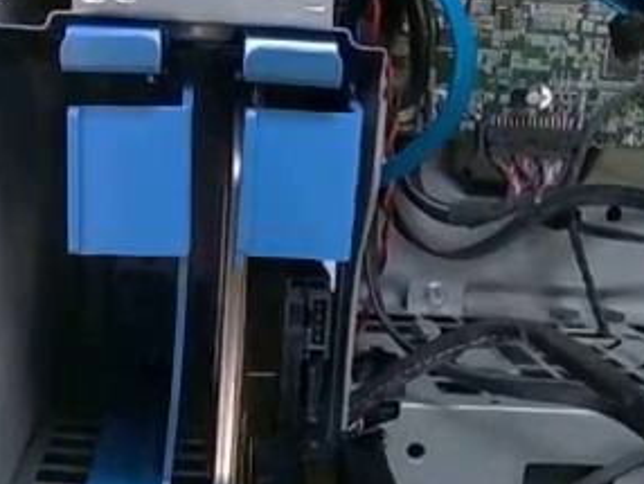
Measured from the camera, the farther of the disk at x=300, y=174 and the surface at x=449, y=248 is the surface at x=449, y=248.
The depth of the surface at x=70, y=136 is 15 cm.
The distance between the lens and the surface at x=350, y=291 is 17 cm.
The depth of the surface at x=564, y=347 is 27 cm.
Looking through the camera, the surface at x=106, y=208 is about 15 cm away.
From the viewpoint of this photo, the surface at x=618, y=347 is 29 cm away.
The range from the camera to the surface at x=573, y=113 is 30 cm.
